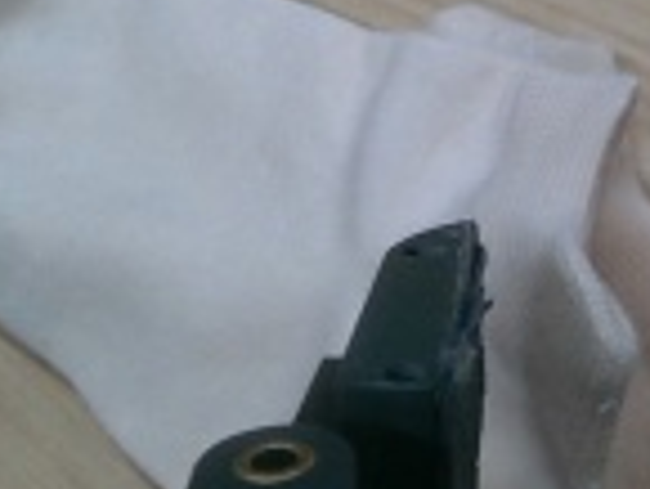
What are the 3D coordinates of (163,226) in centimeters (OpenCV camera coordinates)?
(-2.6, -0.3, 17.4)

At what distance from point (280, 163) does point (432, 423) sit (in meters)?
0.104

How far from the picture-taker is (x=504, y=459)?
0.111m

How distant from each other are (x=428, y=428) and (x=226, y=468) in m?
0.014

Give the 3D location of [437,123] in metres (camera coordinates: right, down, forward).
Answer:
(0.018, -0.019, 0.151)

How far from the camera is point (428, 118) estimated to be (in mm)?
153

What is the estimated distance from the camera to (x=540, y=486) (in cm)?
10.7

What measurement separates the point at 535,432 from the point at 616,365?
0.017 m

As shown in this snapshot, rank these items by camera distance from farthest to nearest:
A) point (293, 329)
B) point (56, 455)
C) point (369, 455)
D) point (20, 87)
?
1. point (20, 87)
2. point (56, 455)
3. point (293, 329)
4. point (369, 455)

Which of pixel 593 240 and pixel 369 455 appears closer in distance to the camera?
pixel 369 455

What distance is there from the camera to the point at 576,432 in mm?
105

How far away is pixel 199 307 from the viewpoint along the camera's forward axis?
6.38 inches

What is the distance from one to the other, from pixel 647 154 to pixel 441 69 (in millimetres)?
36

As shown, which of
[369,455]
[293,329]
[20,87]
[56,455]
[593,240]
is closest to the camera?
[369,455]

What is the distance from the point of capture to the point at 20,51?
21.1cm

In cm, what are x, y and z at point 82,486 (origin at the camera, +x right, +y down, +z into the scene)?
(-3.7, 3.9, 16.8)

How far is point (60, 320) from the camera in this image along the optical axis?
182 mm

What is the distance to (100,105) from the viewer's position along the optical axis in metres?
0.197

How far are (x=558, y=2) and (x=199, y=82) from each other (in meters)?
0.067

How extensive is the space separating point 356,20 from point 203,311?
69 millimetres

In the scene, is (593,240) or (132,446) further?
(132,446)

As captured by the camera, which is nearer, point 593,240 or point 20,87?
point 593,240

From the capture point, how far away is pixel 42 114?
201mm
